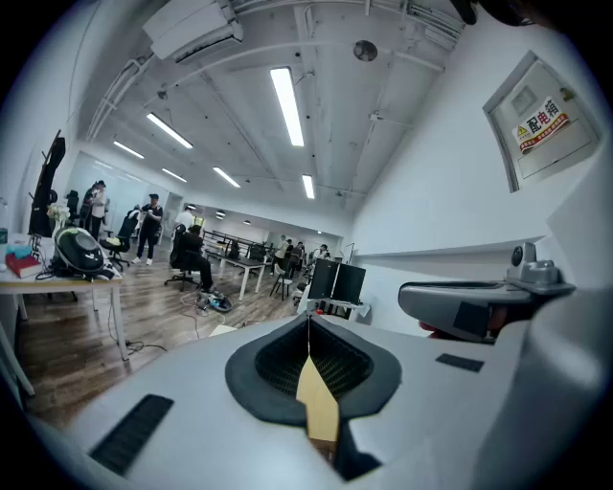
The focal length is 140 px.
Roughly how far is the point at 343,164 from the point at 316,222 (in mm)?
2404

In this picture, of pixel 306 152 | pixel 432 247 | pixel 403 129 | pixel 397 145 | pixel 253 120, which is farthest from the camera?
pixel 306 152

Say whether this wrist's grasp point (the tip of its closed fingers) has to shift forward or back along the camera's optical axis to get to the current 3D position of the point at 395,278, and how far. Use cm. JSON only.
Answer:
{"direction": "forward", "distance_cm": 139.5}

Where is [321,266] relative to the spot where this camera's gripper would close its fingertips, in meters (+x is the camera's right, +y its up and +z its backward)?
(0.149, -0.195, -1.480)

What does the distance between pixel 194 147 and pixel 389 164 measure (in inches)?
216.92

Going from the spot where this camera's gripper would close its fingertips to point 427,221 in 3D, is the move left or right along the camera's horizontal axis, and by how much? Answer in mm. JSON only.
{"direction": "right", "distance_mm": 920}

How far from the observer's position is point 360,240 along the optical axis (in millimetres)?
3110

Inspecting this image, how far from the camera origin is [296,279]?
18.210ft

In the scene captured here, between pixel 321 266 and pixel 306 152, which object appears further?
pixel 306 152

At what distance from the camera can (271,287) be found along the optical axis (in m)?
4.006

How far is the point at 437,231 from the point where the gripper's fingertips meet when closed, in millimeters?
1128

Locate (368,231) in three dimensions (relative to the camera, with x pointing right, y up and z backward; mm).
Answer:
(1177, 253, -2665)

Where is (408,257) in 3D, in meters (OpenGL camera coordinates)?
(1.058, -0.144, -1.333)

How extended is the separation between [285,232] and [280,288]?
2.150m

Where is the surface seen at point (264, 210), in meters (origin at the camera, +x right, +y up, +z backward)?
(-1.575, 1.275, -5.197)

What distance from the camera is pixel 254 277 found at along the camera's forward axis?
14.893 feet

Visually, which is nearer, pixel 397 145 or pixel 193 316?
pixel 193 316

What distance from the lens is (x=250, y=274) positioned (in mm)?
4768

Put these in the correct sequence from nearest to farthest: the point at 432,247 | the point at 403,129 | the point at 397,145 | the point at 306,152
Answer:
the point at 432,247
the point at 403,129
the point at 397,145
the point at 306,152

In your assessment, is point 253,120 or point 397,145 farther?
point 253,120

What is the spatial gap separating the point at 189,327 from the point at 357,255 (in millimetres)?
3172

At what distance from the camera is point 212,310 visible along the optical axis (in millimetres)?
1900

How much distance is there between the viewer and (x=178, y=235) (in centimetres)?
217.2

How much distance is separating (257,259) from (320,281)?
325.1cm

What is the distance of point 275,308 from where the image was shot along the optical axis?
8.964 feet

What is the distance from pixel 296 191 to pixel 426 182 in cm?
461.1

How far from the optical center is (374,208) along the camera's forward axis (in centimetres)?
251.7
